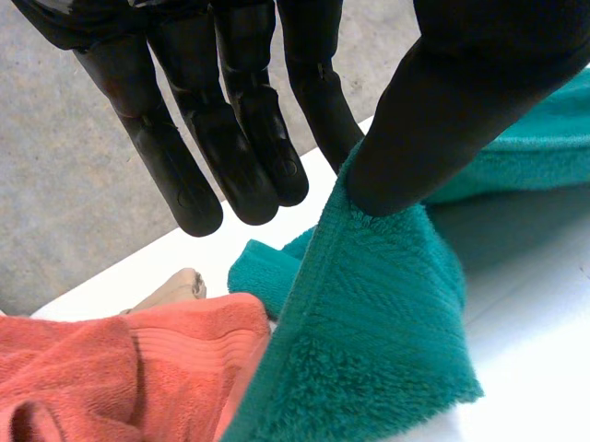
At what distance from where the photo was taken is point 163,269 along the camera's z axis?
0.544 meters

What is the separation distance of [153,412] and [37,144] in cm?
50.8

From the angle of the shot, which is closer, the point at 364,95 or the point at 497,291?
the point at 497,291

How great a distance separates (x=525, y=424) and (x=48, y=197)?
2.277ft

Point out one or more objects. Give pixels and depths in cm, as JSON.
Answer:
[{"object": "beige cloth", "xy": [175, 285], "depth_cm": 41.1}]

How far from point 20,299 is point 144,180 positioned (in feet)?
0.988

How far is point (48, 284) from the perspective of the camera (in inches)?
25.27

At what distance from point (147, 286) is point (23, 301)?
299mm

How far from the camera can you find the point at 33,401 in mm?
210

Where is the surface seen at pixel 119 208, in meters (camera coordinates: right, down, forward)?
(-0.318, -0.028, 0.649)

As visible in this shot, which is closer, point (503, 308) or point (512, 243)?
point (503, 308)

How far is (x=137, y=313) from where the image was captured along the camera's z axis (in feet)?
1.221

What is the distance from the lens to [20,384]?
0.748 ft

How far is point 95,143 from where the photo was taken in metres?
0.605

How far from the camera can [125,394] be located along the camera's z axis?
260 millimetres

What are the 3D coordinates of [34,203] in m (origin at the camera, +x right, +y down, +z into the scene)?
(-0.436, -0.034, 0.598)

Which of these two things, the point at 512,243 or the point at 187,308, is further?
the point at 187,308

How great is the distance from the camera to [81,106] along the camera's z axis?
0.583 meters
